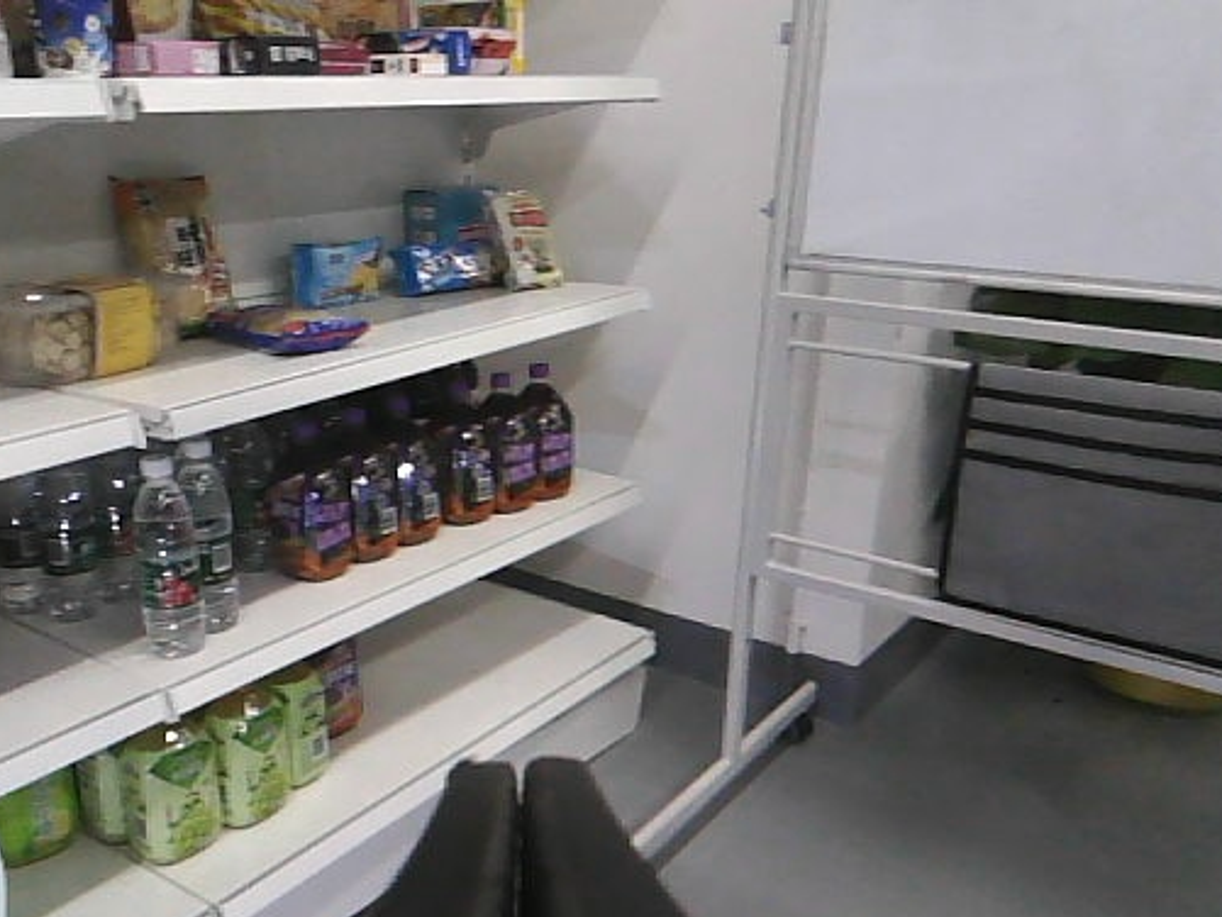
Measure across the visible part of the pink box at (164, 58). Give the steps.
Physical span: about 9.3 cm
Edge pixels: (118, 58), (218, 58)
Span in pixels = 218 - 118 = 100 px
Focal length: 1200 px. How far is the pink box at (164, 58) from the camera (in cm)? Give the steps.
Distance = focal length * physical span / span in pixels = 1200 * 9.3 / 100 = 111.6 cm
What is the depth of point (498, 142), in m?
1.98
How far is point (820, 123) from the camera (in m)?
1.38
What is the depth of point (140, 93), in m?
1.04
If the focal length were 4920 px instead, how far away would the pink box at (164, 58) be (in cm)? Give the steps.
Distance = focal length * physical span / span in pixels = 4920 * 9.3 / 100 = 457.6 cm
